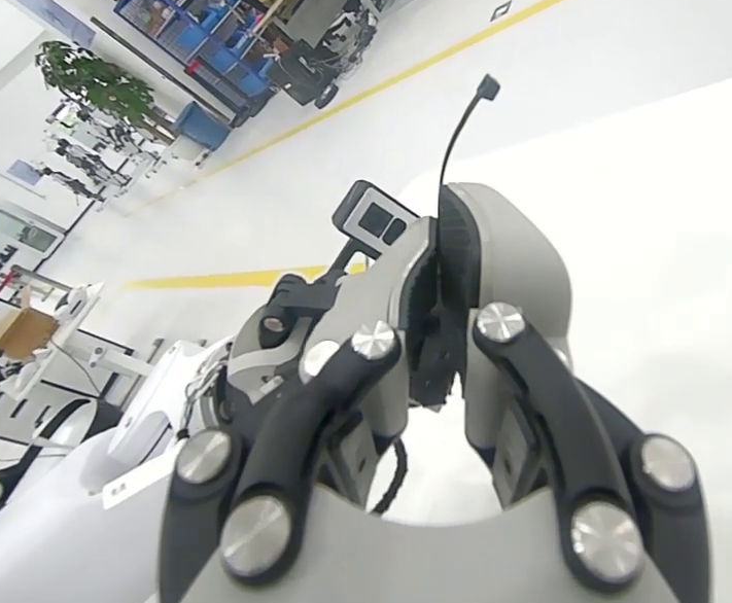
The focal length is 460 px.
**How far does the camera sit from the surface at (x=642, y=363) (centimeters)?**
I'd say 33 centimeters.

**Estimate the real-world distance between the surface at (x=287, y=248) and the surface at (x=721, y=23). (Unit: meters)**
2.22 meters or so.

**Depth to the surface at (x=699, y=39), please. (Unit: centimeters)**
The surface at (x=699, y=39) sits about 120 centimeters away.

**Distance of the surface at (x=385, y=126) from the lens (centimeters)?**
Approximately 257 centimeters.

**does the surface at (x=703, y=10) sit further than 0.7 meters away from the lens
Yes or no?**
yes

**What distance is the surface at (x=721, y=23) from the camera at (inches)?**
Approximately 46 inches.

